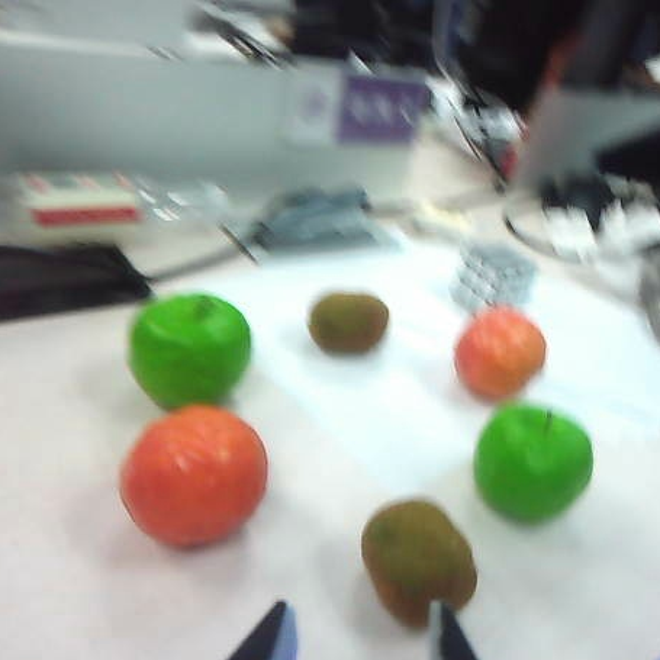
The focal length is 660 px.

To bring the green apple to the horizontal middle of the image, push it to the left.
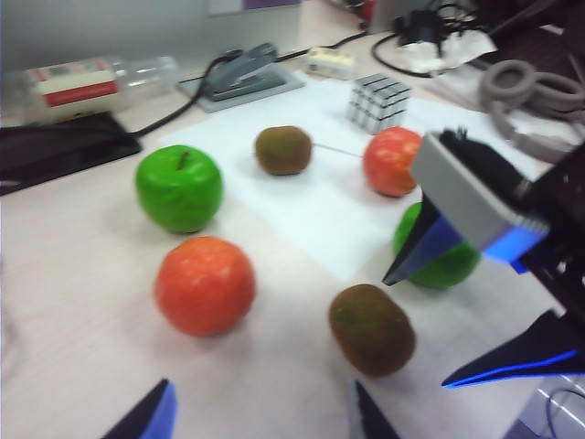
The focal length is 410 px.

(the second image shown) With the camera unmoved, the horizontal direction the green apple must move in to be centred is right.
